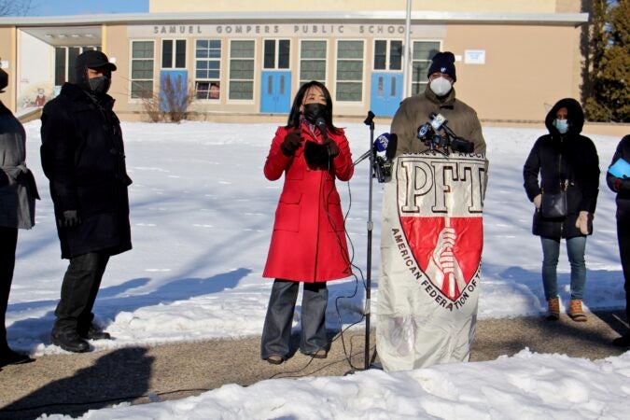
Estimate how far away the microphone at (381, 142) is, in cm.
505.5
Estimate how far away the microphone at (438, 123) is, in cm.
519.5
